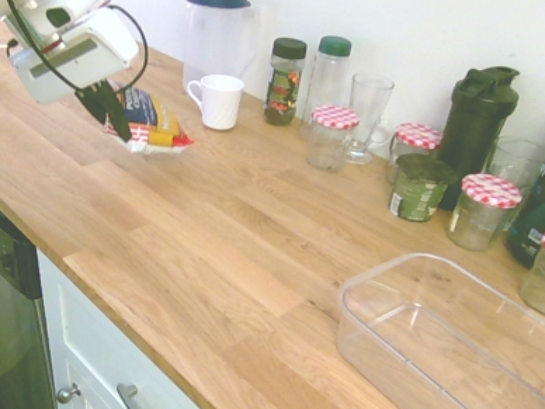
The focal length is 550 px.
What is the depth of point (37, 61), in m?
0.758
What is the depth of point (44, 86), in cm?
78.8
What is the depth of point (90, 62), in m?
0.722
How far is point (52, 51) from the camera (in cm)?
71.9
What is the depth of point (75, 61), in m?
0.731
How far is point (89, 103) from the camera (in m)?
0.787
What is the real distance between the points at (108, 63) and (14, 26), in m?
0.124
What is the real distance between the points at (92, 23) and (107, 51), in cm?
3.7
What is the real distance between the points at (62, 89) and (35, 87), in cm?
5.0
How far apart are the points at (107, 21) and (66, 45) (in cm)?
6.9
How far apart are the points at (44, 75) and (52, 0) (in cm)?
11.5
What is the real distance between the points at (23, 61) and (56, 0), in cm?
12.0
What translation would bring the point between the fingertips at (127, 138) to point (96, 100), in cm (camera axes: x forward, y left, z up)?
-4.8, 3.6, 4.3
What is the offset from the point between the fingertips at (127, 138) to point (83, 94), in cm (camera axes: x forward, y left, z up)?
-4.6, 5.4, 5.2
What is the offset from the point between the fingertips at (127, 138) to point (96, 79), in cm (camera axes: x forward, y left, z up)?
-8.5, 2.7, 6.1
